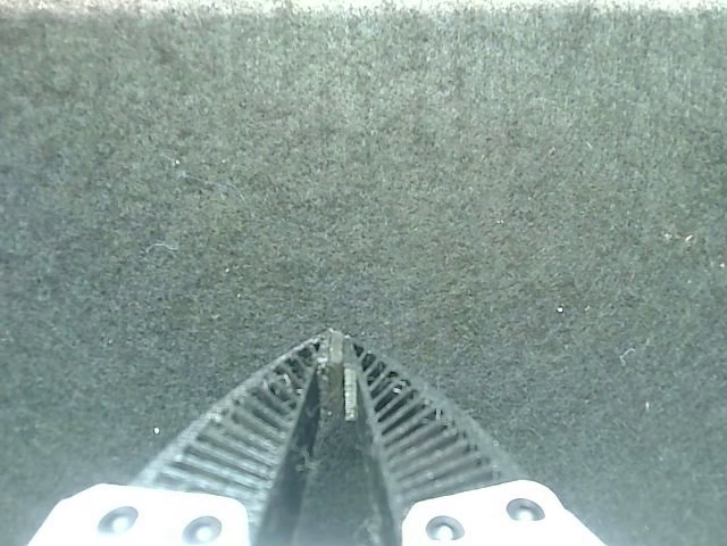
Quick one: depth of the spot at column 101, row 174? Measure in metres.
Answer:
0.155 m or so.
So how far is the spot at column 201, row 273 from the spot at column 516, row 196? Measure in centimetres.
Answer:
I'd say 9.4 cm.
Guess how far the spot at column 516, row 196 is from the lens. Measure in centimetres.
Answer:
Estimated at 15.1 cm.
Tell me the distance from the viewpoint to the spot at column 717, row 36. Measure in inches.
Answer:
That's 6.1 in.
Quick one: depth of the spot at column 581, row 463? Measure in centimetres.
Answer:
About 14.1 cm.
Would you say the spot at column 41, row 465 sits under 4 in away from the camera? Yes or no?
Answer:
no
